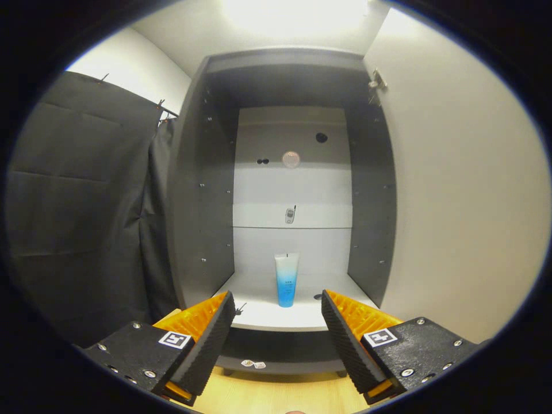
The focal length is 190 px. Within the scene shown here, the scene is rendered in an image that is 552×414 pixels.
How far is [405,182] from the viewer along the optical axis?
22.4 cm

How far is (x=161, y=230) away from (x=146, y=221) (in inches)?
4.07

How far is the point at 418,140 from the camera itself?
179mm

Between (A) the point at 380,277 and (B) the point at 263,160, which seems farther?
(B) the point at 263,160

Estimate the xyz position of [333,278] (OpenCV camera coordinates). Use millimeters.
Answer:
(154, 219, 455)

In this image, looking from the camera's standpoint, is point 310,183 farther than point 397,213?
Yes

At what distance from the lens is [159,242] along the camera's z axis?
0.734 m

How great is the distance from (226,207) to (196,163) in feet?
0.591

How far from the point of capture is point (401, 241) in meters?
0.232

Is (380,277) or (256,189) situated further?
(256,189)

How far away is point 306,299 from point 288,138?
1.612 ft

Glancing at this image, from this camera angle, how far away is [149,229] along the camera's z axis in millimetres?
738

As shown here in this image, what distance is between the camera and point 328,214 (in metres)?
0.492

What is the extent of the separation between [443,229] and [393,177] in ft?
0.472

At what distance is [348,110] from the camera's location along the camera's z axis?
0.463 metres

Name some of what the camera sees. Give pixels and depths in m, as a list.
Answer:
- cabinet (201, 190): 0.341 m
- pale shelf (276, 316): 0.286 m

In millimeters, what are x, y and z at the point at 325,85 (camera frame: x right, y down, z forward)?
(118, -346, 360)

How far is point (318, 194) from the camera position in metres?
0.501
